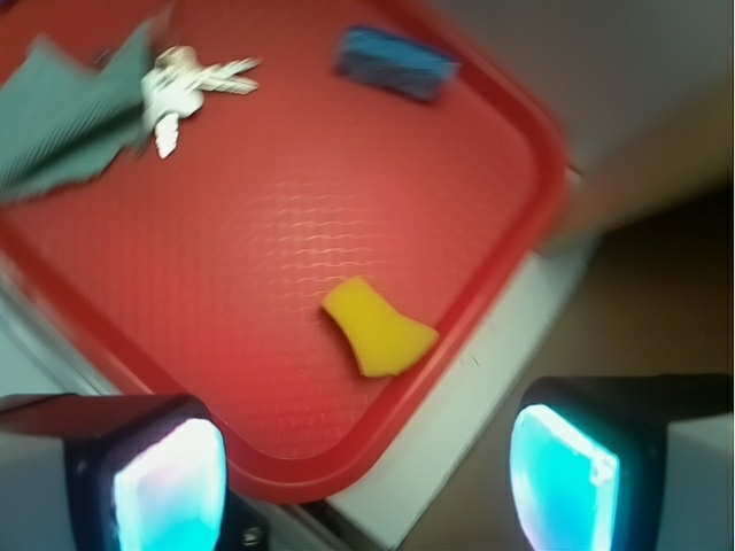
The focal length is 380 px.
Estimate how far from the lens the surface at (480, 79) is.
Approximately 11.0in.

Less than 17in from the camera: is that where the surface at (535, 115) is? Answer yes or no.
Yes.

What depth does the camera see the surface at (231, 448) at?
Approximately 8.3in.

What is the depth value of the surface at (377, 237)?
Approximately 9.9in.

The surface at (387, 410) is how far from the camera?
Approximately 8.9in.

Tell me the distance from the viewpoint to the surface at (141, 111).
Approximately 9.3in.

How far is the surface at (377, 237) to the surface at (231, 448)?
Approximately 6.1in.

